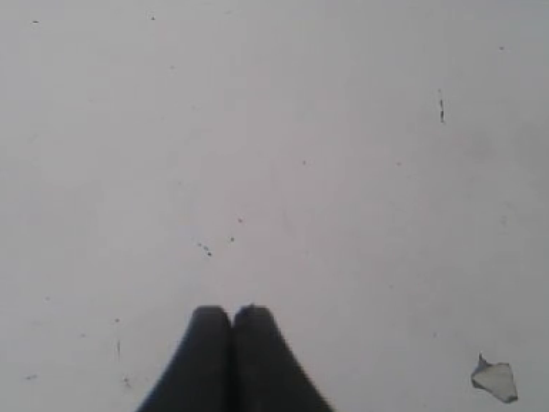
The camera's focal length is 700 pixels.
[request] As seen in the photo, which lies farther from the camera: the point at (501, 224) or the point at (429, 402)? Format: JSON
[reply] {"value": "point at (501, 224)"}
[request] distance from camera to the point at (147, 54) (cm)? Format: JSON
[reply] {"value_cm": 42.1}
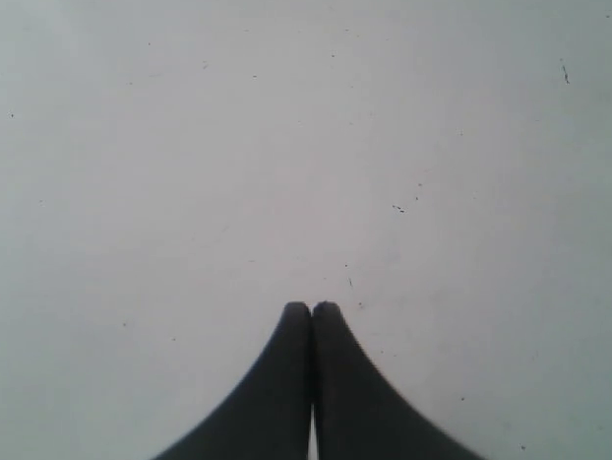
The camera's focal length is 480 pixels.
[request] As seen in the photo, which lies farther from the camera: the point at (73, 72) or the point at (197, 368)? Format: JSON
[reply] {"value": "point at (73, 72)"}
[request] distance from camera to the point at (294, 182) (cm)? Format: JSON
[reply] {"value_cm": 32.7}
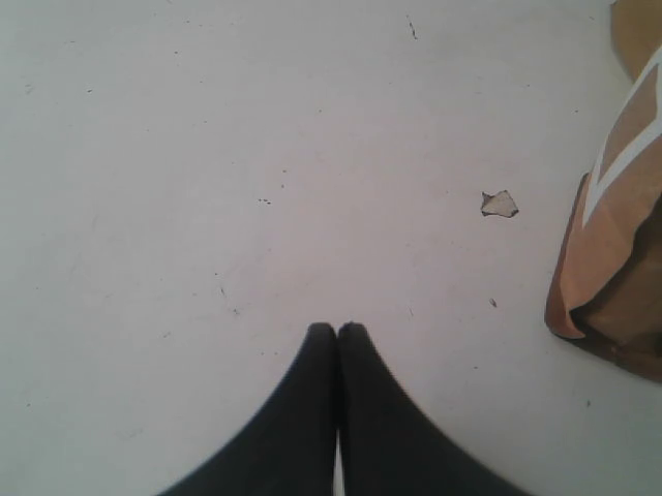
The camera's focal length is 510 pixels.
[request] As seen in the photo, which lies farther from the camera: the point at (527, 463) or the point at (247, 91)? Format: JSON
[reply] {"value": "point at (247, 91)"}
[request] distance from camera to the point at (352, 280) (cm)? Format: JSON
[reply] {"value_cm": 25.1}
